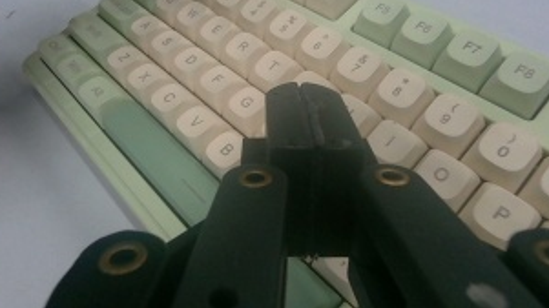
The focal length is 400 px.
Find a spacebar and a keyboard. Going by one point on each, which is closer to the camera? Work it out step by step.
Spacebar: at (185, 183), depth ~ 14.0 cm
Keyboard: at (528, 141), depth ~ 11.8 cm
Comparison: 11.8 < 14.0
Closer to the camera: keyboard
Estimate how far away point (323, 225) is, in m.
0.081
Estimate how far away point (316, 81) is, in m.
0.151
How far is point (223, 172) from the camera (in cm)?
13.8
